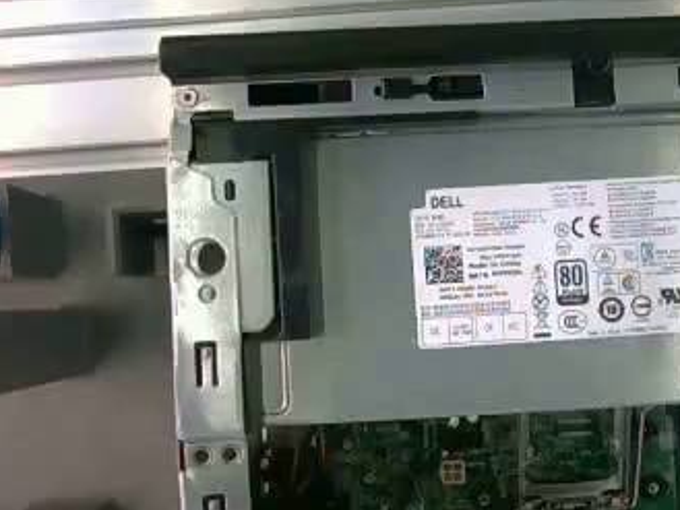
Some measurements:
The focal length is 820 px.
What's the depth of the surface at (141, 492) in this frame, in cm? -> 37.2 centimetres
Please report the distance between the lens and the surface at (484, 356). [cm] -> 21.7 centimetres
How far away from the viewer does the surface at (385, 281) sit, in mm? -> 219 millimetres
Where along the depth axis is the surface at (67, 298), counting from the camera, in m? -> 0.378 metres
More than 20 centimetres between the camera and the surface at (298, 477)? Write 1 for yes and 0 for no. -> 1
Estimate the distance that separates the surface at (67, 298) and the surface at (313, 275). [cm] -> 19.8 centimetres
